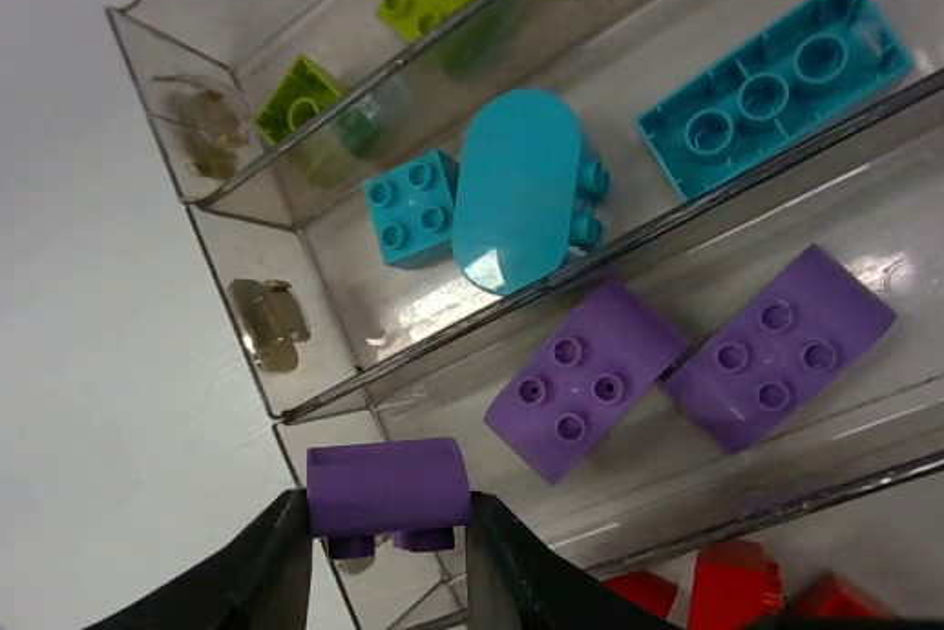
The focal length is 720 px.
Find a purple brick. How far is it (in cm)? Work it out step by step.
Position in the image: (815, 320)
Edge pixels: (741, 312), (817, 394)
Size in pixels = √((817 − 741)² + (394 − 312)²) = 112 px
Actual size ≈ 3.2 cm
Depth = focal length × actual size / size in pixels = 720 × 3.2 / 112 = 20.6 cm
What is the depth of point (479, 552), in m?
0.122
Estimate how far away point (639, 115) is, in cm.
21.5
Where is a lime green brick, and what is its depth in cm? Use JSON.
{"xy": [307, 90], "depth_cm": 27.0}
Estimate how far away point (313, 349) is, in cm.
27.1
